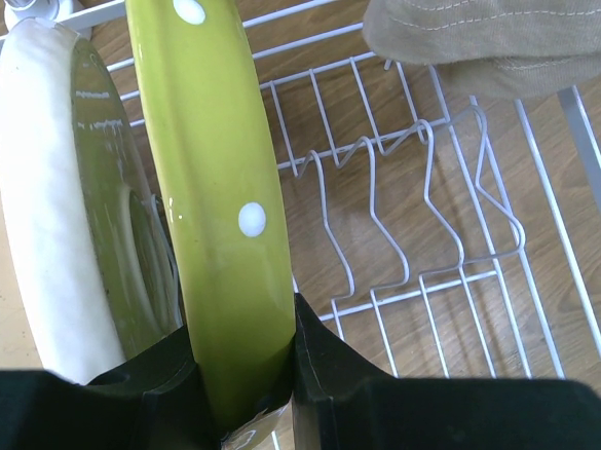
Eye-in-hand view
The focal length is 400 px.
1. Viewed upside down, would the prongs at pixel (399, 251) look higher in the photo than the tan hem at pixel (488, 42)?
yes
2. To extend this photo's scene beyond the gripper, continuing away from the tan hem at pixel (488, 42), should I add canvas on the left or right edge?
left
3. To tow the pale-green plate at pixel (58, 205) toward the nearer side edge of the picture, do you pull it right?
no
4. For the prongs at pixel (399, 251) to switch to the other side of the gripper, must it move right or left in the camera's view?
left
